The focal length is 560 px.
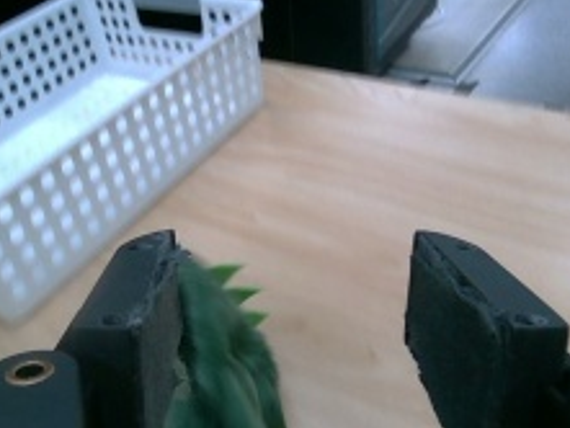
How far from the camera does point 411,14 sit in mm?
1937

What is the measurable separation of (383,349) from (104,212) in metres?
0.192

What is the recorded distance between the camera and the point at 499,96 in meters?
1.704

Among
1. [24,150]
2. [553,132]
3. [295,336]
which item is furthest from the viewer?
[24,150]

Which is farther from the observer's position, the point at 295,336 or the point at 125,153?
the point at 125,153

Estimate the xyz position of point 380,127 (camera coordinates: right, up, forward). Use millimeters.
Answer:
(69, 63, 423)

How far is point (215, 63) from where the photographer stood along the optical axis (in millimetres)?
397

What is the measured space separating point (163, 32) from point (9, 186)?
26.9 cm

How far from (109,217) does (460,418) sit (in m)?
0.307

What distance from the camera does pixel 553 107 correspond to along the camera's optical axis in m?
1.634

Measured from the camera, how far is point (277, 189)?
38.1 centimetres

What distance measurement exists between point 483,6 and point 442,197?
2076 mm

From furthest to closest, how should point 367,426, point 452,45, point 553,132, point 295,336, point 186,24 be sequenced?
1. point 452,45
2. point 186,24
3. point 553,132
4. point 295,336
5. point 367,426

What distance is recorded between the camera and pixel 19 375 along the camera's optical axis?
0.214 feet

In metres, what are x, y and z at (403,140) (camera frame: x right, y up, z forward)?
(0.083, 0.051, 0.406)

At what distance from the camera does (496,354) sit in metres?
0.071

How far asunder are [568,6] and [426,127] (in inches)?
79.60

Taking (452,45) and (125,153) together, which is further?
(452,45)

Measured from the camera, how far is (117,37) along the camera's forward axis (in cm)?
53.9

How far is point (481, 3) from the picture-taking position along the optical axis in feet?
7.246

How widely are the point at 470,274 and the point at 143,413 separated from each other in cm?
5.0

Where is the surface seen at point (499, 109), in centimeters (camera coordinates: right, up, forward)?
(15.4, 7.5, 42.0)

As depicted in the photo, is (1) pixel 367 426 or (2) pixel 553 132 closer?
(1) pixel 367 426
